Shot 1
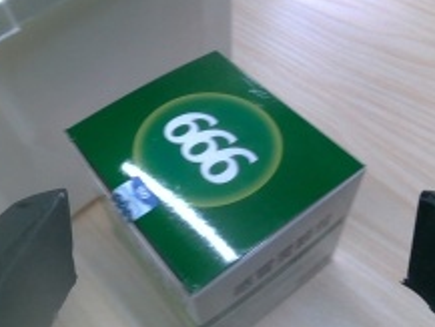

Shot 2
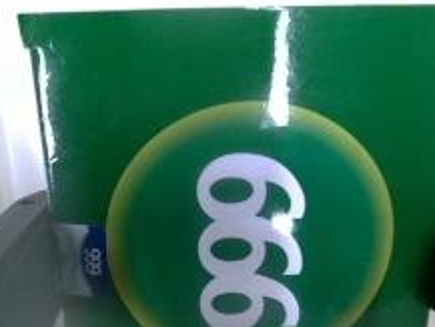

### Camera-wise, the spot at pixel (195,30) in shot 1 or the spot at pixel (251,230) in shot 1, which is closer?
spot at pixel (251,230) in shot 1

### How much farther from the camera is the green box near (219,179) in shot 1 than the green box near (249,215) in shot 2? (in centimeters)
7.2

